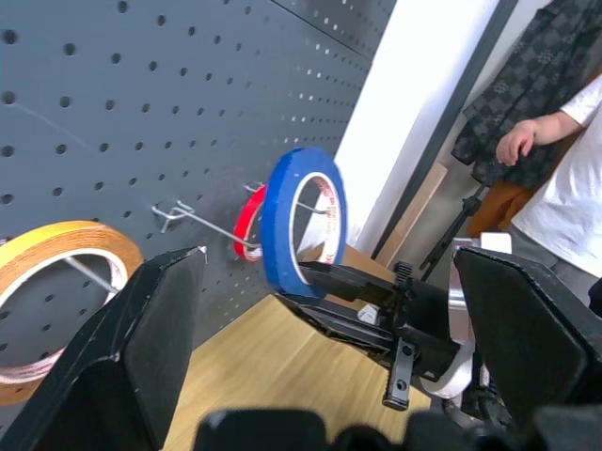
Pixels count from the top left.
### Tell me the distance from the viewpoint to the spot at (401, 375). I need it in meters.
It's about 0.187 meters away.

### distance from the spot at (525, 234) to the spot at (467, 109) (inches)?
My estimate is 18.8 inches.

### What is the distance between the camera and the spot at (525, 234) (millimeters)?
Estimated at 1087 millimeters.

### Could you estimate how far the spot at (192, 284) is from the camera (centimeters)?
I'd say 9.6 centimeters.

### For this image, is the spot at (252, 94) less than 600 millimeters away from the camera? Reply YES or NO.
YES.

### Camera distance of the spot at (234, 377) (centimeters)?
43.6 centimeters or so.

